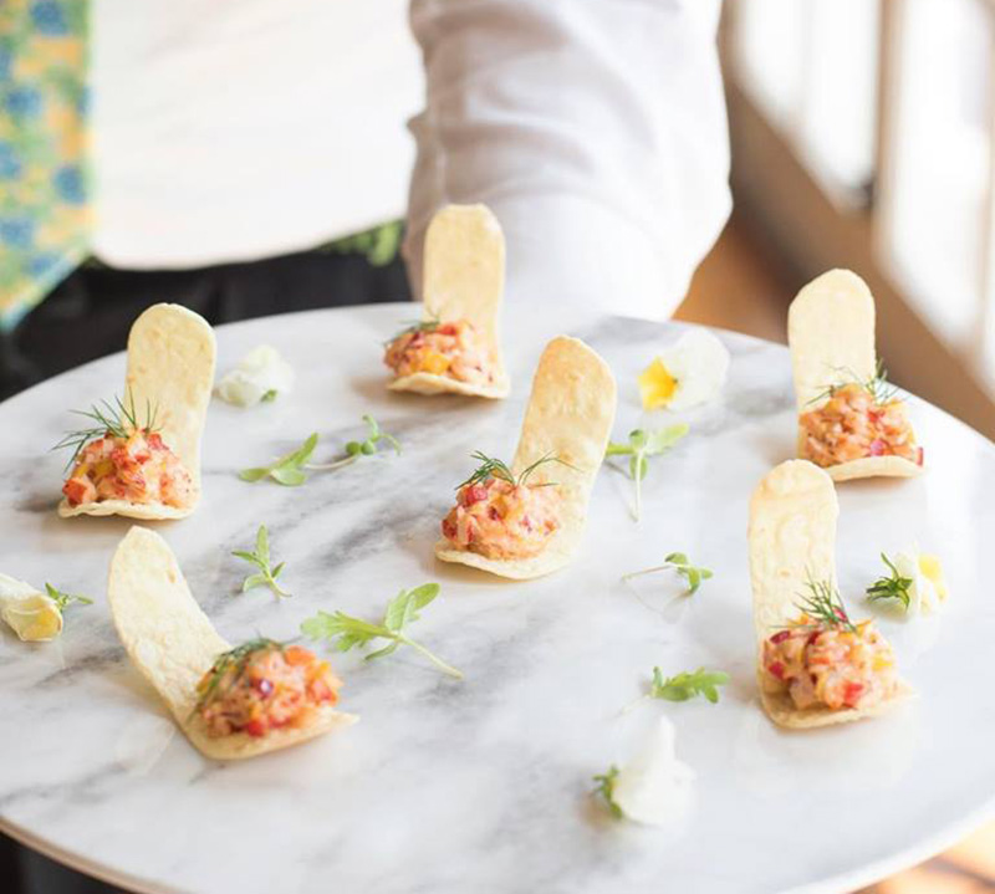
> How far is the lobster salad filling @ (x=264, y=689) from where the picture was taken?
Depth: 735 mm.
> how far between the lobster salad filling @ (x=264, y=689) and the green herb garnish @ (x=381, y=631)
They're about 50 mm apart.
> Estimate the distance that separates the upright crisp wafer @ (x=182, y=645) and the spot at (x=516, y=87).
Straight line: 380 mm.
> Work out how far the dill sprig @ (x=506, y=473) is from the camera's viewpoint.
About 838 mm.
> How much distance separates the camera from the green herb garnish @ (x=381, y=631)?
It's 773 mm away.
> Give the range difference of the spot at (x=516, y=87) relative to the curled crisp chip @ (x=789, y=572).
298 mm, approximately.
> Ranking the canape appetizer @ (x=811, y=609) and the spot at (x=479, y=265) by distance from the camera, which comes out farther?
The spot at (x=479, y=265) is the more distant one.
